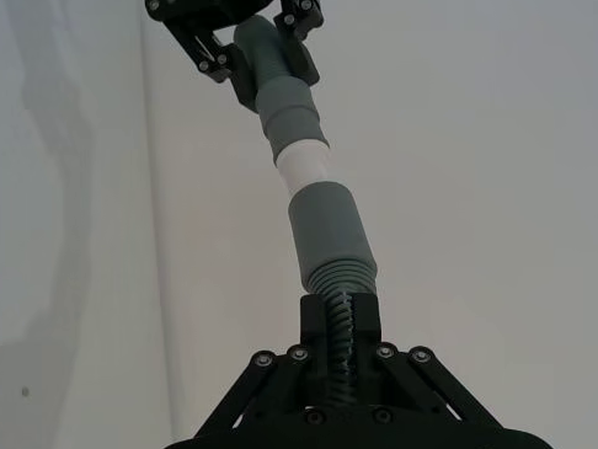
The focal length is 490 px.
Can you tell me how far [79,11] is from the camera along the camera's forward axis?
453 mm

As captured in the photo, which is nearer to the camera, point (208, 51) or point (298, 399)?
point (298, 399)

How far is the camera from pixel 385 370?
0.14 m

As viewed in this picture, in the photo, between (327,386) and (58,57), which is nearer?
(327,386)

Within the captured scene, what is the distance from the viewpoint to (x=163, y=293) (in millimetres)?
438

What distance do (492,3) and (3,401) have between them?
0.56 meters

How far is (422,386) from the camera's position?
134 mm

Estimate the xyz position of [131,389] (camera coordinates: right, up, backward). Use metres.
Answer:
(-0.120, -0.119, -0.346)

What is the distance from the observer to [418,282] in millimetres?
458

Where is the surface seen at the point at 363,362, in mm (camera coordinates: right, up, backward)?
(20, -43, -147)

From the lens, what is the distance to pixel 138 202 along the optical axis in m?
0.44

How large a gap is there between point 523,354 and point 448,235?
0.423 feet

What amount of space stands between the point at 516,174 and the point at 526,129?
1.87 inches

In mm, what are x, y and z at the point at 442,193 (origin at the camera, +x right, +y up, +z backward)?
(144, 31, -482)

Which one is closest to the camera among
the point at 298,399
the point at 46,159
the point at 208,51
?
the point at 298,399

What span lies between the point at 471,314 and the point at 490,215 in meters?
0.10

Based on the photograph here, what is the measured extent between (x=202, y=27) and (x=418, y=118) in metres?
0.32

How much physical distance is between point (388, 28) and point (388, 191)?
0.19m

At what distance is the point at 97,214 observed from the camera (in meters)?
0.38

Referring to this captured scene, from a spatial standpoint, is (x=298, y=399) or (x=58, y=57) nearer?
(x=298, y=399)

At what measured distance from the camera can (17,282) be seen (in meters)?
0.29

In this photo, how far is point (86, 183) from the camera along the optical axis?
1.242 ft

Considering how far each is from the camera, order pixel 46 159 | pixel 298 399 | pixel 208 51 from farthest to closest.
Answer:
pixel 46 159 → pixel 208 51 → pixel 298 399
